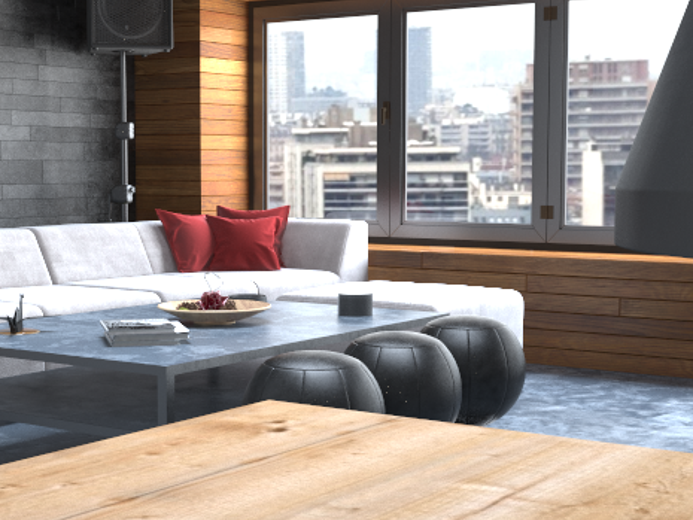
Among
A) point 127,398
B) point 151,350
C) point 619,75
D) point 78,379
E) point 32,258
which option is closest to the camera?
point 151,350

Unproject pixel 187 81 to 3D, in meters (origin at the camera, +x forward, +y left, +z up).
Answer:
(7.65, 0.93, 1.04)

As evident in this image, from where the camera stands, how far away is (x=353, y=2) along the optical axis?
7535 millimetres

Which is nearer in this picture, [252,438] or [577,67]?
[252,438]

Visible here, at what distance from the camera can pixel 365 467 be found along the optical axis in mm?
1091

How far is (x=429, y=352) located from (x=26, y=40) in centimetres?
401

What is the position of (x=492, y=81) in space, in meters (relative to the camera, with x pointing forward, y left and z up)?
(7.11, -0.78, 0.95)

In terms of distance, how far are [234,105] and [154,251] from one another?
157 cm

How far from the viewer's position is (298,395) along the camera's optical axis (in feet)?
11.4

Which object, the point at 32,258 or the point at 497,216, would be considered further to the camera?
the point at 497,216

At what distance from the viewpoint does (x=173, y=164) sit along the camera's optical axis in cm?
774

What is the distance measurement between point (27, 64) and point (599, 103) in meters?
3.05

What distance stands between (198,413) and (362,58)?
4.01 metres

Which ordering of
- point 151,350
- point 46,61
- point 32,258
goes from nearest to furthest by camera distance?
point 151,350, point 32,258, point 46,61

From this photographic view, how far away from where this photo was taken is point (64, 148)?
24.3 ft

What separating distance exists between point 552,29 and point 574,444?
593cm

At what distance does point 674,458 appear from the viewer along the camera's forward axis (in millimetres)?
1134

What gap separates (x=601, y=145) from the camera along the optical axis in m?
6.80

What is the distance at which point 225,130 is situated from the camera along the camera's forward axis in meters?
7.81

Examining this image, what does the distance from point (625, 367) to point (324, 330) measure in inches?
94.0

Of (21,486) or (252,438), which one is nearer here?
(21,486)

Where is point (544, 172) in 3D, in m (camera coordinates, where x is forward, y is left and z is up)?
(6.96, -1.03, 0.46)

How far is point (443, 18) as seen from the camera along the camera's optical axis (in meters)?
7.25
